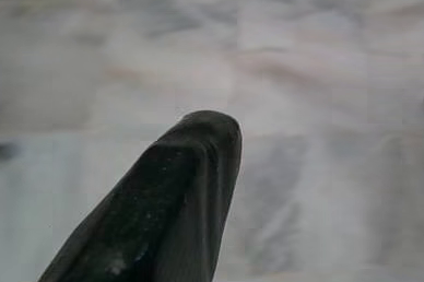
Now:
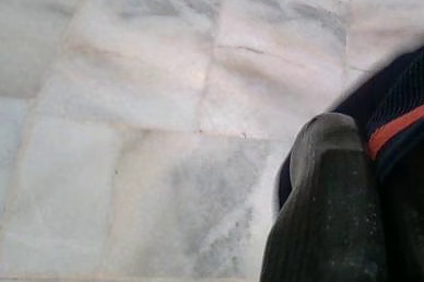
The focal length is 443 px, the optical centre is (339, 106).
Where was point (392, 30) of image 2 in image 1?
[412, 6]
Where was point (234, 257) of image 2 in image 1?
[288, 252]
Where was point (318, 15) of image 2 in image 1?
[335, 4]
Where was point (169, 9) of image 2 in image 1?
[192, 22]
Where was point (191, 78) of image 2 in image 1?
[222, 85]
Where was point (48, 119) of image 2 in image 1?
[99, 145]
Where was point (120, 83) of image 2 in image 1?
[158, 101]
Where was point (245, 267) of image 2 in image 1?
[299, 261]
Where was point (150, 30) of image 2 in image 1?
[177, 45]
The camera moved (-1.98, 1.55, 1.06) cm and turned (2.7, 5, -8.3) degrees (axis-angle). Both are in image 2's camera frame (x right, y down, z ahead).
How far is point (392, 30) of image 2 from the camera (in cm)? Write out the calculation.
Same point in image 1: (412, 6)
Lens distortion: small
Without the rotation = (412, 6) rotated by (-2.7, -5, 8.3) degrees = (384, 37)
Disparity in x = 384 - 392 = -8 px, too small to triangulate
Estimated depth ≈ 104.3 cm
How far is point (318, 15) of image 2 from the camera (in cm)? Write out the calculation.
Same point in image 1: (335, 4)
Lens distortion: small
Without the rotation = (335, 4) rotated by (-2.7, -5, 8.3) degrees = (310, 23)
Disparity in x = 310 - 318 = -8 px, too small to triangulate
Estimated depth ≈ 100.5 cm
